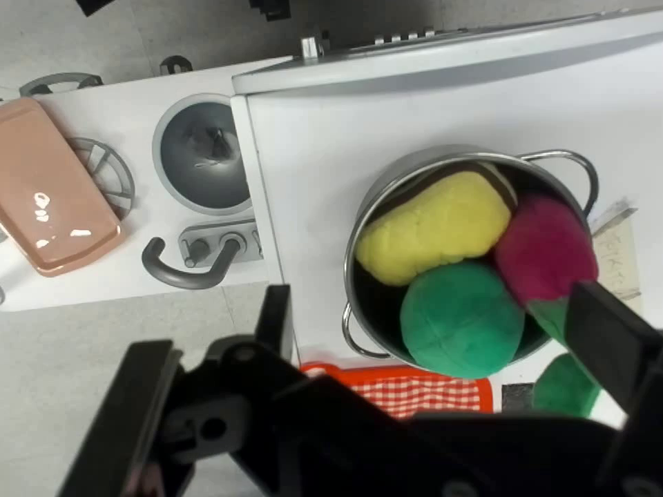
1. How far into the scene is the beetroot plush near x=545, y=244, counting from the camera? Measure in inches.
~8.9 in.
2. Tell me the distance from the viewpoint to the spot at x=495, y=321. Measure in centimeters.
~23.6 cm.
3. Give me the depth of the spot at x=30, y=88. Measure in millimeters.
~735 mm.
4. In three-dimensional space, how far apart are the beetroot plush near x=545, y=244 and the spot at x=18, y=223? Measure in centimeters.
~69.4 cm.
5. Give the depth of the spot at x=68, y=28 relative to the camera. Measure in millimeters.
~1044 mm.
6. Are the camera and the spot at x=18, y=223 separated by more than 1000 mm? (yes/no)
No.
